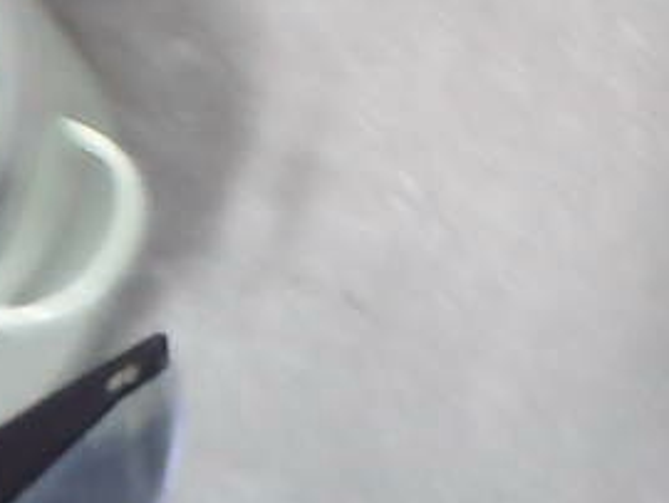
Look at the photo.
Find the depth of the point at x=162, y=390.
124 mm
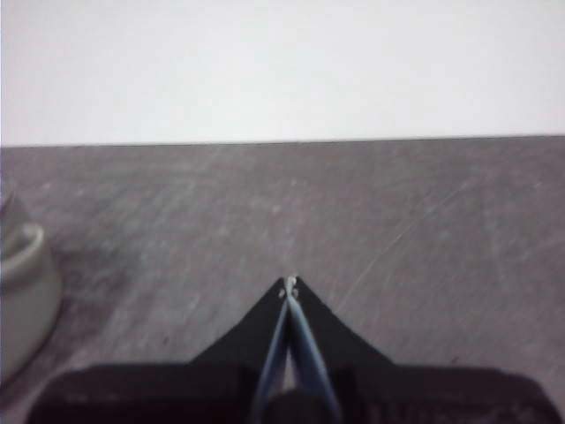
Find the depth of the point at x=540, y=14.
642 mm
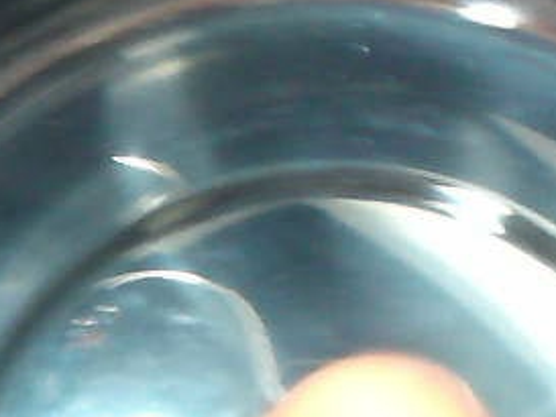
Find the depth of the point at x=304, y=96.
165 mm
